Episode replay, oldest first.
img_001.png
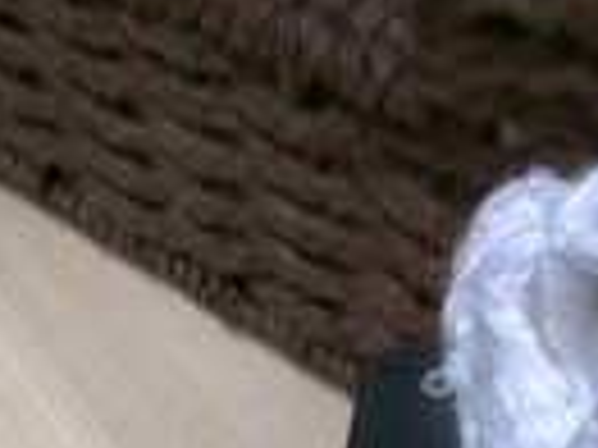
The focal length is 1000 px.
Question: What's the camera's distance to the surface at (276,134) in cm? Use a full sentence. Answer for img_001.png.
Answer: Seen from the camera, the surface at (276,134) lies at a depth of 14.8cm.

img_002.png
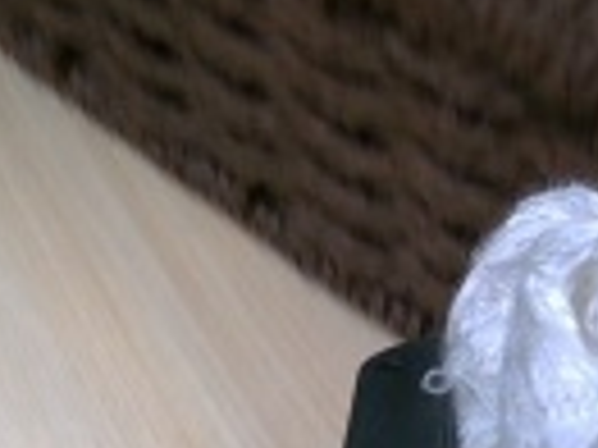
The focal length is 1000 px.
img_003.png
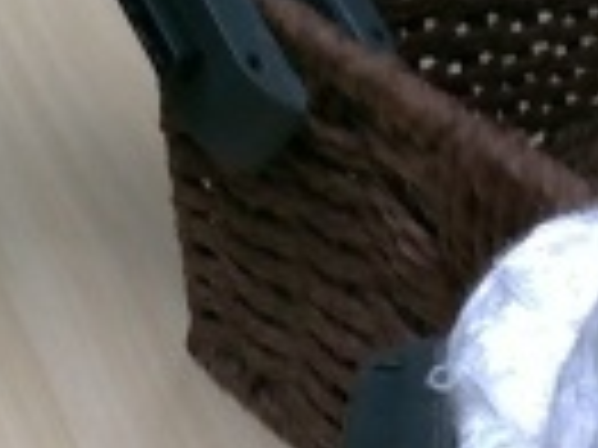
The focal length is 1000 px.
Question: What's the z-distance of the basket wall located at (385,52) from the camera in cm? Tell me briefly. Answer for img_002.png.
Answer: The depth of the basket wall located at (385,52) is 13.0cm.

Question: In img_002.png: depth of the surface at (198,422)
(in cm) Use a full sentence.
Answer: Seen from the camera, the surface at (198,422) lies at a depth of 16.4cm.

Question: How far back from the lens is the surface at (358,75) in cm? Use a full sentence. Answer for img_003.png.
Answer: Along the camera's viewing axis, the surface at (358,75) is 16.9cm out.

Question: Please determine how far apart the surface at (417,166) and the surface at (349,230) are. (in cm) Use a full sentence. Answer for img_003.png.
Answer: The direct distance between the surface at (417,166) and the surface at (349,230) works out to 3.3cm.

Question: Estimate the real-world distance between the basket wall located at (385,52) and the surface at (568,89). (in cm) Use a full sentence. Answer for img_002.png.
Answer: The Euclidean distance from the basket wall located at (385,52) to the surface at (568,89) measures 2.8cm.

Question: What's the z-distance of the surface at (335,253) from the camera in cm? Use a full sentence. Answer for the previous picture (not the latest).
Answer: From the look of it, the surface at (335,253) is 17.0cm from the camera.

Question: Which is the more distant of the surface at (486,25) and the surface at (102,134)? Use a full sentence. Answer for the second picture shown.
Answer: As for the surface at (486,25) and the surface at (102,134), the farther away is the surface at (102,134).

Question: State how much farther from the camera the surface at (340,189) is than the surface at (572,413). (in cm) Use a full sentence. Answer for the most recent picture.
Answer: Subtracting the depth of the surface at (572,413) from that of the surface at (340,189) gives 11.4cm.

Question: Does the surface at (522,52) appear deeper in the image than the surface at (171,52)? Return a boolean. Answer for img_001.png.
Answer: False

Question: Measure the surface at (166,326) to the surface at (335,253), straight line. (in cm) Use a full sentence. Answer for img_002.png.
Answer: The distance separating the surface at (166,326) and the surface at (335,253) is roughly 3.3cm.

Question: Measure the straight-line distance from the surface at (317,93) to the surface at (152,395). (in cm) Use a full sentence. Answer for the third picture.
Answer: Taking depth into account, the surface at (317,93) and the surface at (152,395) are 12.4cm apart.

